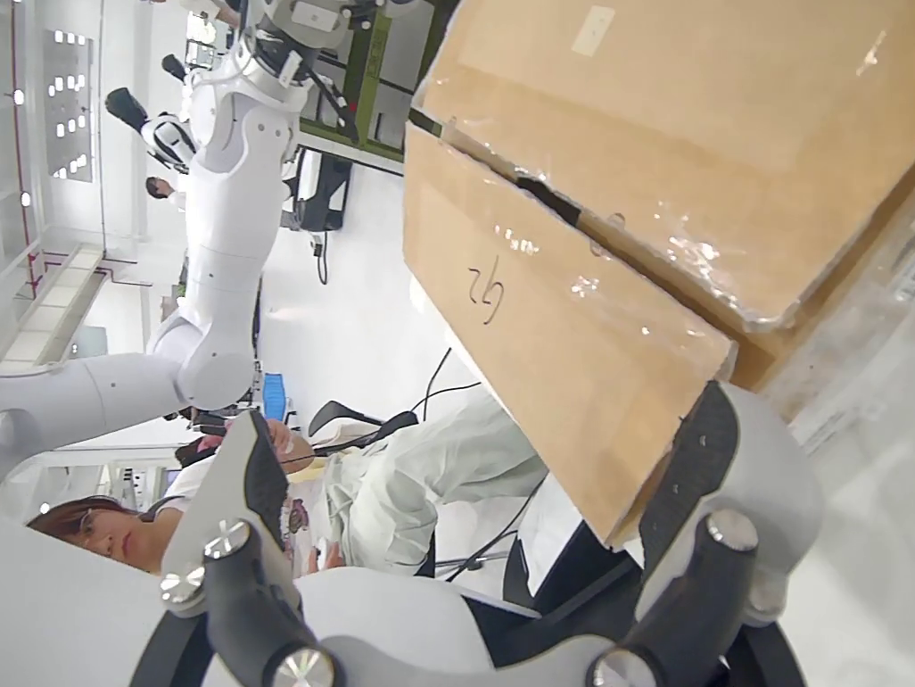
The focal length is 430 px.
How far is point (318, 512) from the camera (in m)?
1.064
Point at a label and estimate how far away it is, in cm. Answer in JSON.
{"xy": [596, 25], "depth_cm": 19.0}
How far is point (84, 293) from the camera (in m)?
5.392
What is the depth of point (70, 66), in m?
4.648
